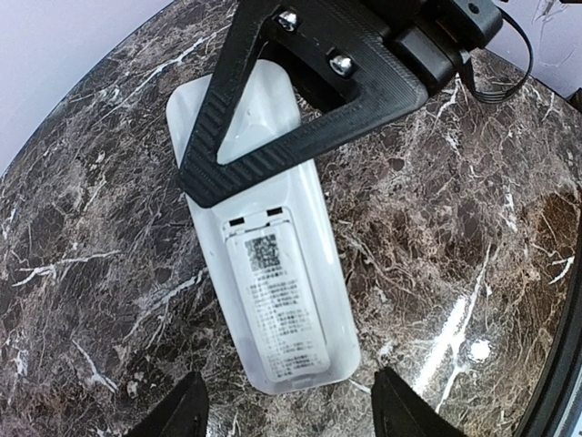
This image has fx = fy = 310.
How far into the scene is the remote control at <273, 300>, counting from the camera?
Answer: 10.7 centimeters
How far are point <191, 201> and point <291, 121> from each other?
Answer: 4.5 centimeters
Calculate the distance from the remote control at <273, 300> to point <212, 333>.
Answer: 16.6 centimeters
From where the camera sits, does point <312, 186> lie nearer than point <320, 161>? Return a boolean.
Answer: True
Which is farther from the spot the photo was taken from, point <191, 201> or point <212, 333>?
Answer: Point <212, 333>
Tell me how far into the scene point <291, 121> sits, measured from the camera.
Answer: 10.2 centimeters
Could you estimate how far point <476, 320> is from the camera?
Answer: 23.4 centimeters
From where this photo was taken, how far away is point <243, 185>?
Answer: 9.7 centimeters
